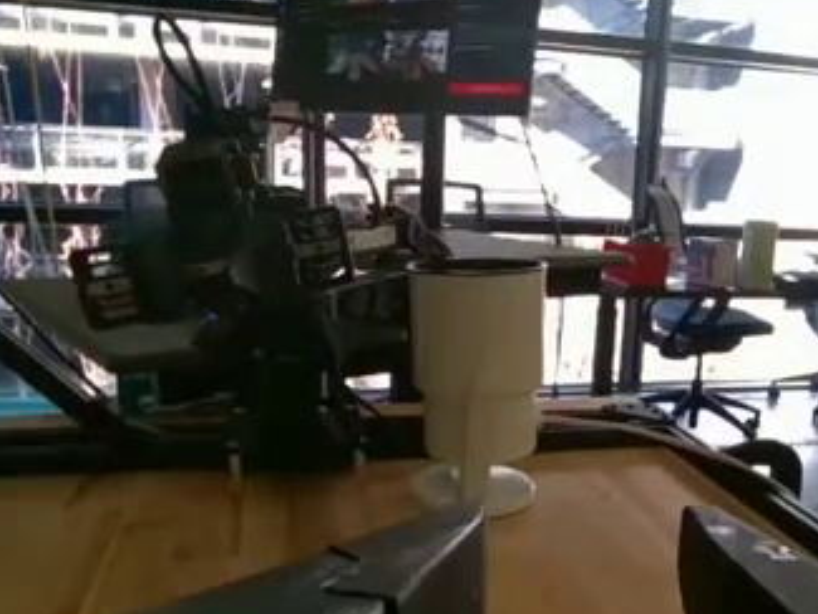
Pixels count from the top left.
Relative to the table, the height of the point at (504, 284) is 18.2 centimeters.
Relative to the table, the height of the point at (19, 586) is 0.0 centimeters.
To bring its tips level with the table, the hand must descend 22.6 centimeters.
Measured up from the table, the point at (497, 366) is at 12.1 centimeters.
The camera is 27.5 centimeters above the table.
